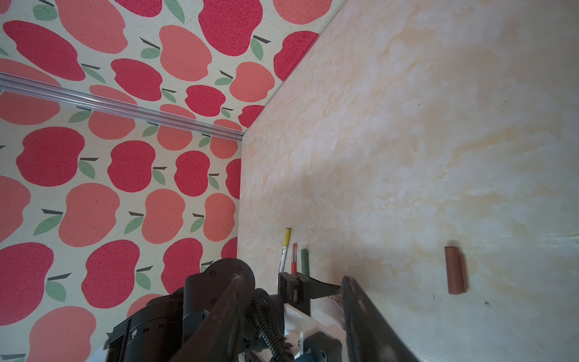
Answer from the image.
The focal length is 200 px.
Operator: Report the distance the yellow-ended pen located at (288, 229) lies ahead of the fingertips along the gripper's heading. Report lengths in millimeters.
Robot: 311 millimeters
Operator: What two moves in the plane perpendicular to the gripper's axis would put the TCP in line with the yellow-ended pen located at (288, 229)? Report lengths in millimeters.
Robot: left 5 millimeters; down 242 millimeters
